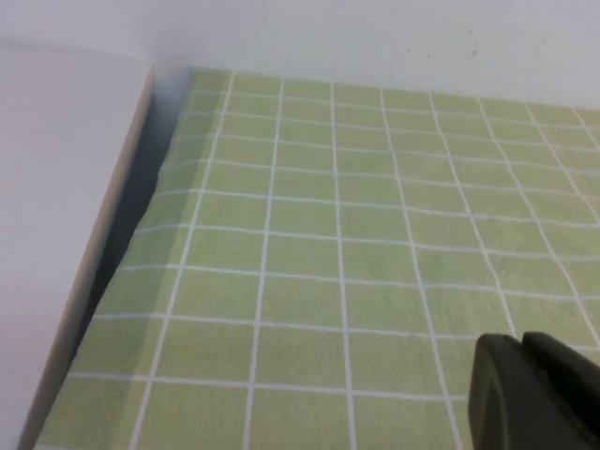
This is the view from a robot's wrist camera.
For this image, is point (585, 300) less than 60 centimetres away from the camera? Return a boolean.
True
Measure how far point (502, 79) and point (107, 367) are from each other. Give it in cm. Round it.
They're about 49 centimetres apart.
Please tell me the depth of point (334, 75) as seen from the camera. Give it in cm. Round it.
The camera is 59 centimetres from point (334, 75).
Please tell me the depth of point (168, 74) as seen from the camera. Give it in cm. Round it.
The camera is 60 centimetres from point (168, 74).
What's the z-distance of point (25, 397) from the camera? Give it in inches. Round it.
I'd estimate 11 inches.
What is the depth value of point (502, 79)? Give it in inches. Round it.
Approximately 23 inches.
